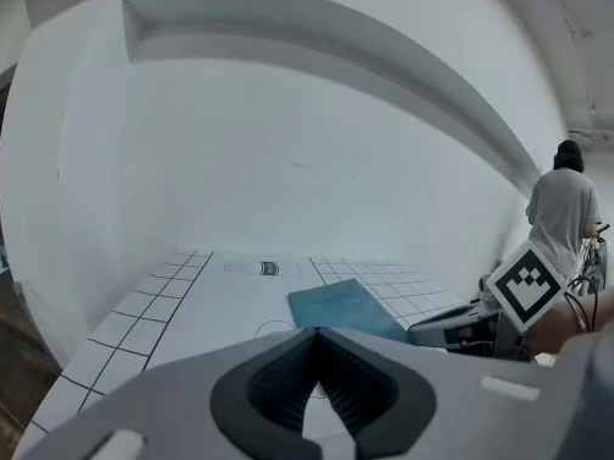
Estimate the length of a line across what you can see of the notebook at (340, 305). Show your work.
Real size ≈ 18.6 cm
Edges: (287, 298), (388, 312)
Size in the image = sqrt((388 - 287)^2 + (312 - 298)^2) = 102 px
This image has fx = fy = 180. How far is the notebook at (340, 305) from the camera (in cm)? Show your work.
Depth = focal length * real size / size in the image = 180 * 18.6 / 102 = 32.8 cm
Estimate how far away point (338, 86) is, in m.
0.463
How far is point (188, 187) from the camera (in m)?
0.438
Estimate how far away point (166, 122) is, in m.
0.364
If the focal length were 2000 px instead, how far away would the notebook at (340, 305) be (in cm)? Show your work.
Depth = focal length * real size / size in the image = 2000 * 18.6 / 102 = 364.7 cm
